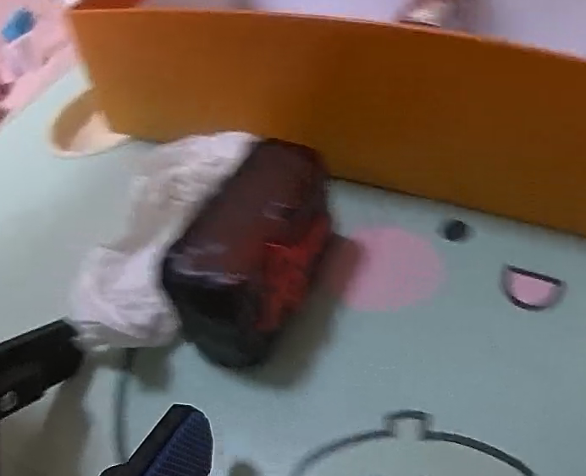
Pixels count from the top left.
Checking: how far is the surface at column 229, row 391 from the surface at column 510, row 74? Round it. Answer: about 5 inches
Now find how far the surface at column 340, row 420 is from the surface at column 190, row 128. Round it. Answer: about 5 inches
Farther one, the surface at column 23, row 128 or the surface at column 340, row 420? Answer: the surface at column 23, row 128
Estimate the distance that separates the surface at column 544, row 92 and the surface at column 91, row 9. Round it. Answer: about 7 inches
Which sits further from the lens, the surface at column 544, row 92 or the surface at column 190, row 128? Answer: the surface at column 190, row 128
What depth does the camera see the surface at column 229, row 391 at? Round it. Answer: about 6 inches
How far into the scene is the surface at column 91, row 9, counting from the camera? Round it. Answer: about 8 inches
